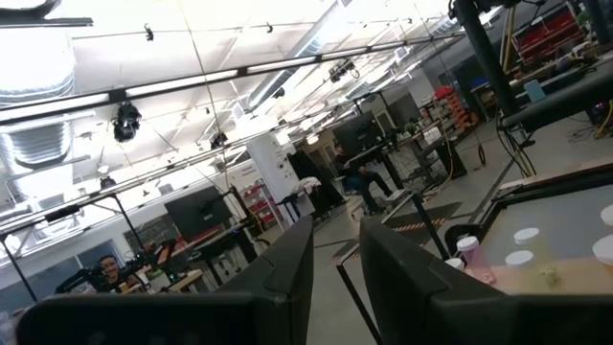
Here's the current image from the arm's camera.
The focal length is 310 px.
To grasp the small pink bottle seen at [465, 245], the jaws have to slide right.
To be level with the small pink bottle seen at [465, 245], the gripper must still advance 24.9 cm.
